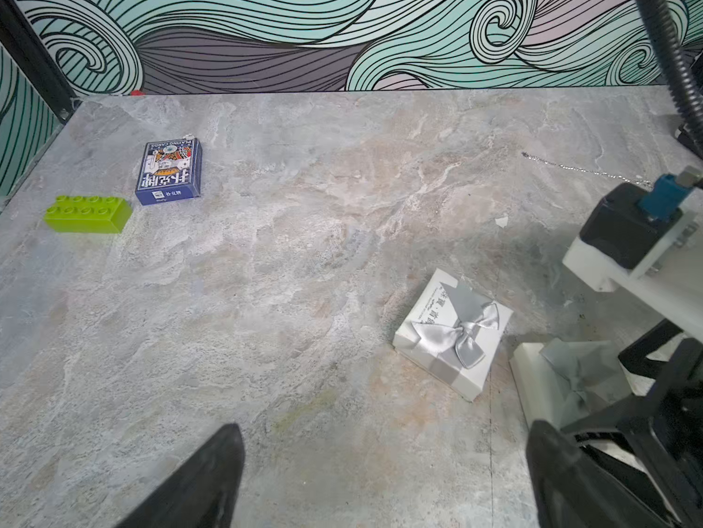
end effector approach distance the box seen at (170, 161): 32 cm
wrist-cam fingertip alignment to the box seen at (170, 161): 25 cm left, then 1 cm up
